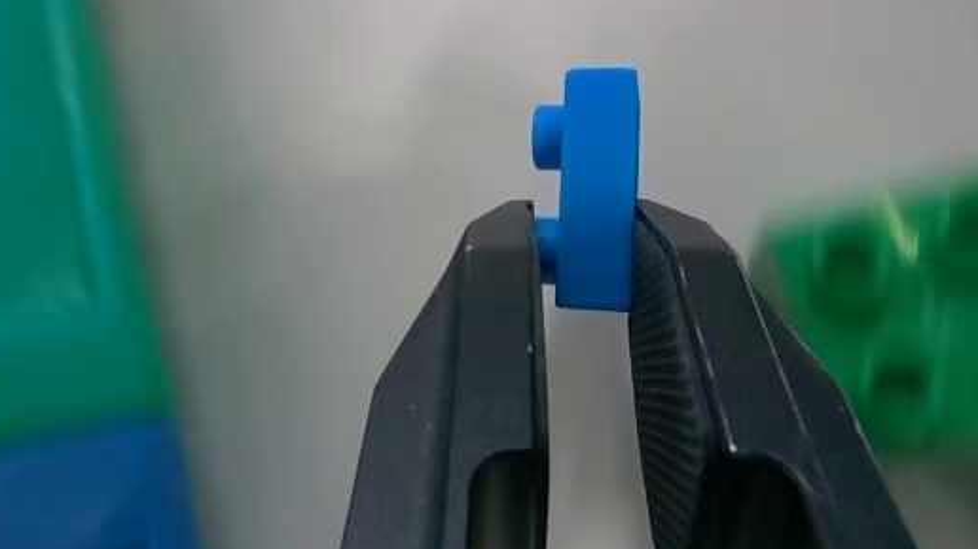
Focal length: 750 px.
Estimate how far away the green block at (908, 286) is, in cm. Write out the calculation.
Actual size ≈ 3.3 cm
Edge pixels: (870, 198), (977, 444)
Apparent size = sqrt((977 - 870)^2 + (444 - 198)^2) = 268 px
Depth = focal length * actual size / apparent size = 750 * 3.3 / 268 = 9.2 cm
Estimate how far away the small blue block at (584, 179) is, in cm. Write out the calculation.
Actual size ≈ 2.9 cm
Edge pixels: (581, 308), (588, 69)
Apparent size = sqrt((588 - 581)^2 + (308 - 69)^2) = 239 px
Depth = focal length * actual size / apparent size = 750 * 2.9 / 239 = 9.1 cm
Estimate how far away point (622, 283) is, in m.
0.088
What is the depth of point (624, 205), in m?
0.089
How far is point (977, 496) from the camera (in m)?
0.088
